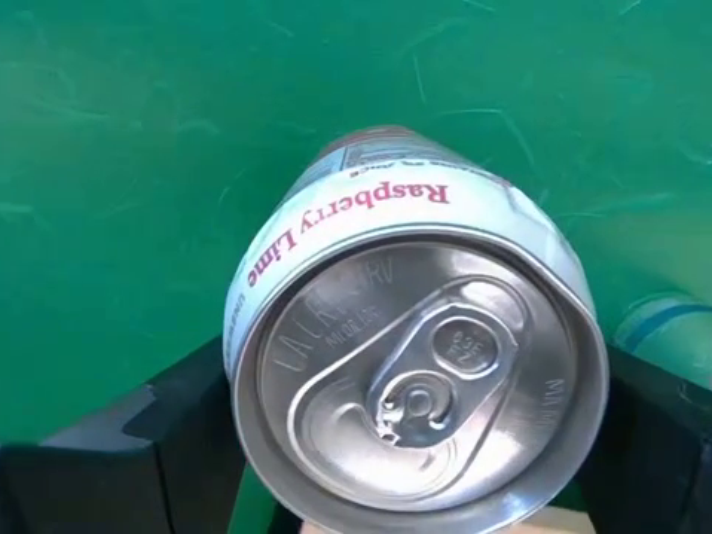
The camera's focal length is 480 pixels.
Question: What's the camera depth reading for the point at 547,243?
Answer: Around 7.0 centimetres

Question: Is it the case that the point at 324,49 lies farther from the camera than the point at 314,261? Reply YES or NO.
Answer: YES

Question: Estimate how far from the lens the point at 23,436 is.
Answer: Around 23.9 centimetres

Question: Quick sanity check: the point at 568,103 more than 39 centimetres out from the camera? Reply YES or NO.
Answer: NO

